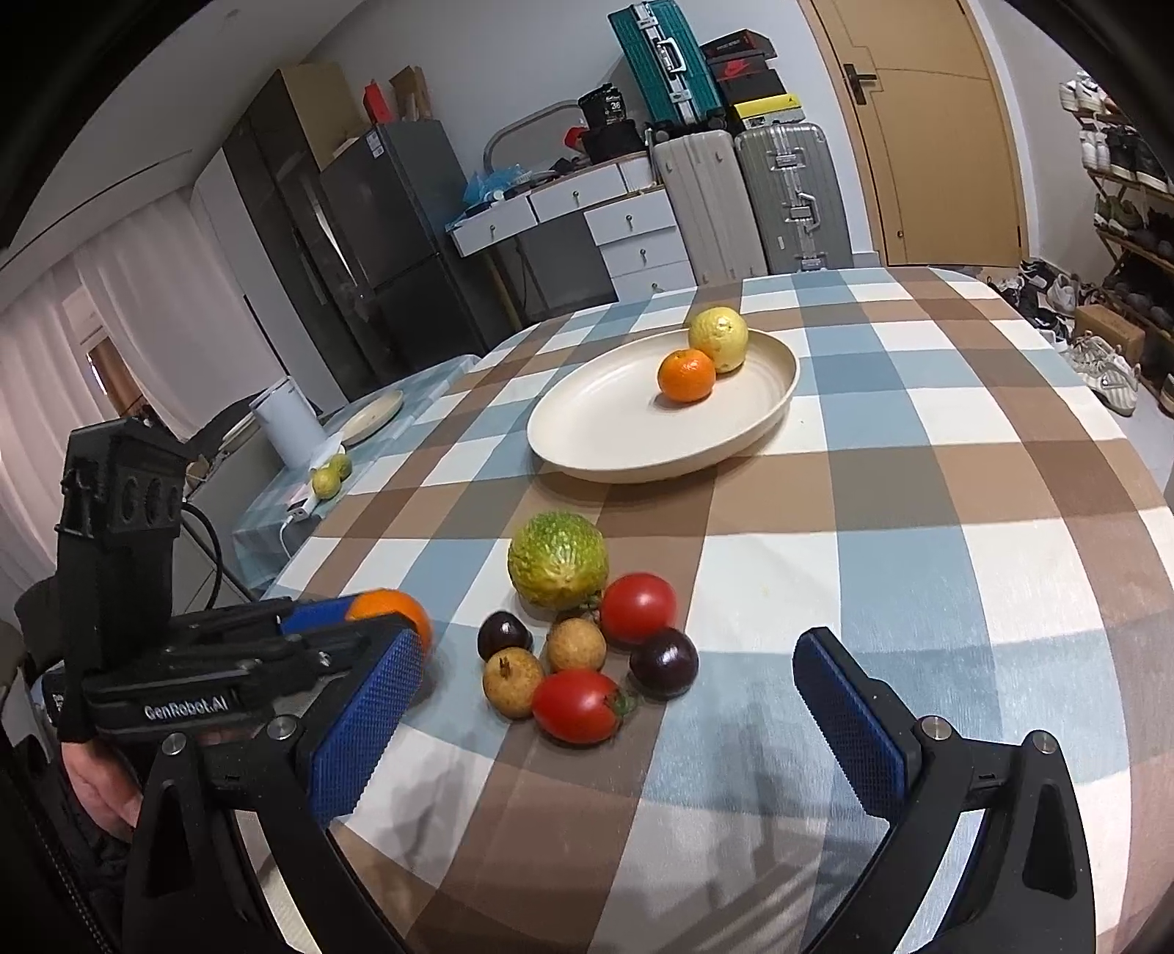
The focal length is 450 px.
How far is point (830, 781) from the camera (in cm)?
11.6
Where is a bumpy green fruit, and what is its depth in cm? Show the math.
Location: (558, 562)
Endpoints: (508, 571), (607, 555)
Size in the image = √((607 - 508)² + (571 - 555)²) = 100 px
Real size ≈ 4.5 cm
Distance from the camera = focal length · real size / size in the image = 450 · 4.5 / 100 = 20.2 cm
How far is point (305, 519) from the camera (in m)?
0.676
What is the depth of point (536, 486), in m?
0.310
